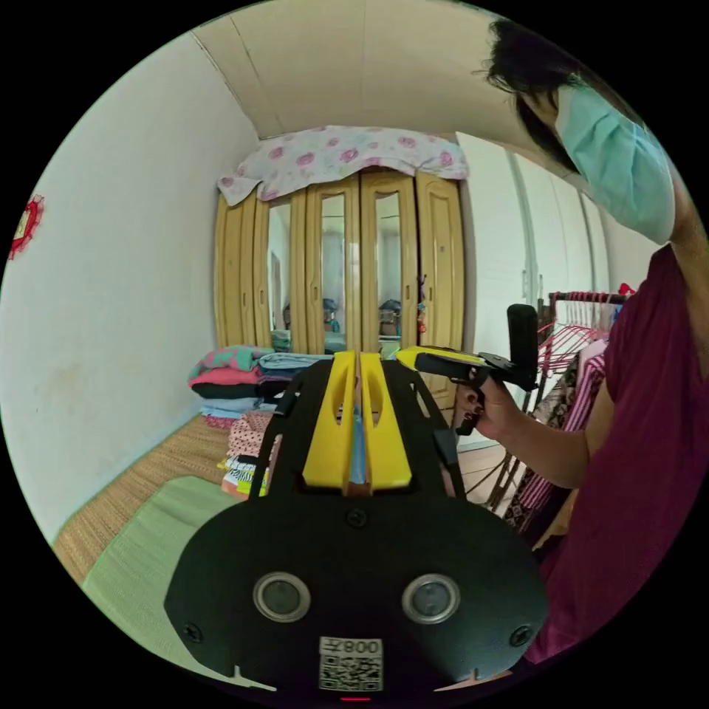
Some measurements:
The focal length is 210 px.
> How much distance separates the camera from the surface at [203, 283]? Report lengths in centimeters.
Around 142.3 cm.
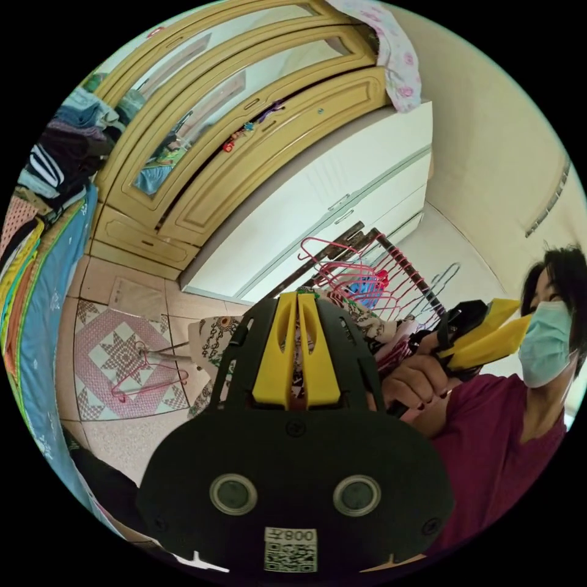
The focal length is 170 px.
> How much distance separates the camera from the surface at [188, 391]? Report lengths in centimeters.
Around 104.3 cm.
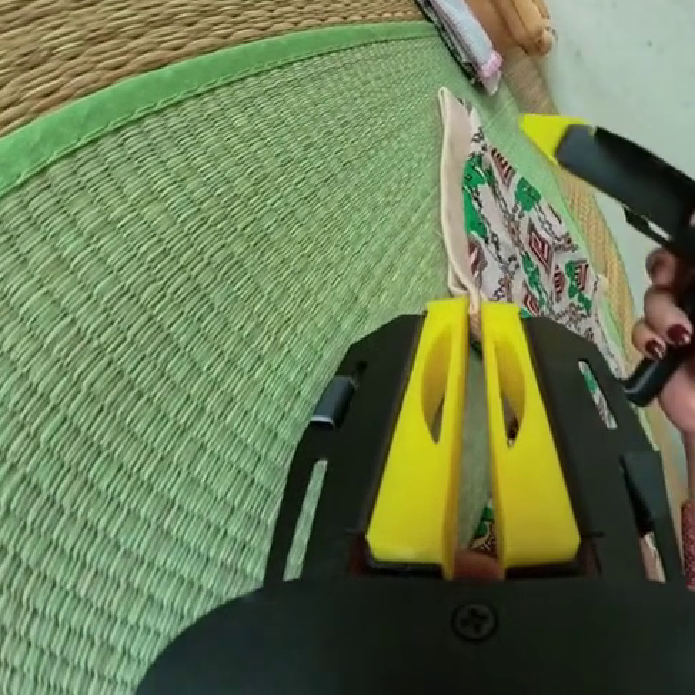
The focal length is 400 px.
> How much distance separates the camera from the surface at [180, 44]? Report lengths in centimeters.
Around 12.5 cm.
